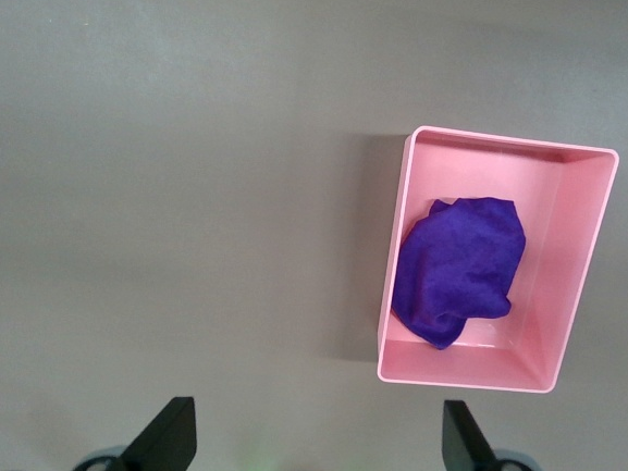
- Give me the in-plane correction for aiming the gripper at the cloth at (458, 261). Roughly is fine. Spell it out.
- Right by sixteen centimetres / up by zero centimetres.
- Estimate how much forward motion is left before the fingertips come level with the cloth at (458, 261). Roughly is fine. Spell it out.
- Forty-two centimetres.
